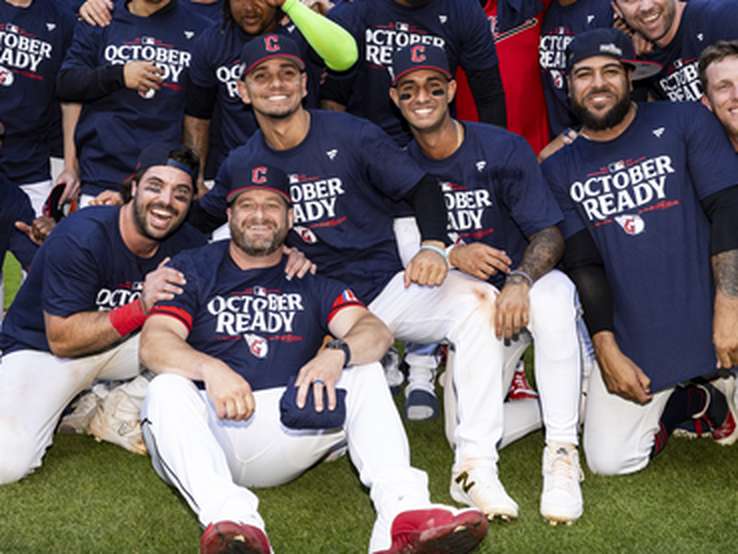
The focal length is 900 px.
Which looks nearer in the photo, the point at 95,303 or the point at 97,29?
the point at 95,303

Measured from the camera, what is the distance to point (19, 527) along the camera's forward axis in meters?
3.97

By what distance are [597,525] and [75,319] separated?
2.64 m

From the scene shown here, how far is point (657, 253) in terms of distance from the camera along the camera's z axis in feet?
14.6

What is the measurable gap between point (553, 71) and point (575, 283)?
178 centimetres

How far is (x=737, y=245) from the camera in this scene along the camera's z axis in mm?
4405

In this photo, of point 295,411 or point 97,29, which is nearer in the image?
point 295,411

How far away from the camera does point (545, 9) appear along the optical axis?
5.84 m

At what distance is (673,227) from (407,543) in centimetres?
209

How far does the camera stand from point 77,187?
5.78 meters

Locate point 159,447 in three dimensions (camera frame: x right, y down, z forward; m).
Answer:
(-0.87, 0.70, 3.72)

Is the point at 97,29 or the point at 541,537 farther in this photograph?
the point at 97,29

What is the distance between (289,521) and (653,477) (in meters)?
1.86

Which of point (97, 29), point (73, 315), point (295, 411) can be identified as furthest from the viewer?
point (97, 29)

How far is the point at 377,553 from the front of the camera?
11.5 feet

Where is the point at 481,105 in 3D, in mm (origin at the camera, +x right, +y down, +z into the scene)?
(678, -1048, 5478)

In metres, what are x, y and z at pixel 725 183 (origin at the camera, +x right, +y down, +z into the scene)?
(1.70, -0.46, 4.43)

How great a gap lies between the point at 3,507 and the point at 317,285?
180 centimetres

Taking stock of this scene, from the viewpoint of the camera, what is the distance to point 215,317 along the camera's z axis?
417cm

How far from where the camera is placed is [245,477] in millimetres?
4189

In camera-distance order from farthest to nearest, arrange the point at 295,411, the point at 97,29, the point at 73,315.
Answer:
1. the point at 97,29
2. the point at 73,315
3. the point at 295,411

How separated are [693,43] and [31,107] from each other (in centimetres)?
412

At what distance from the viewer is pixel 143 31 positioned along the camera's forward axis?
562cm
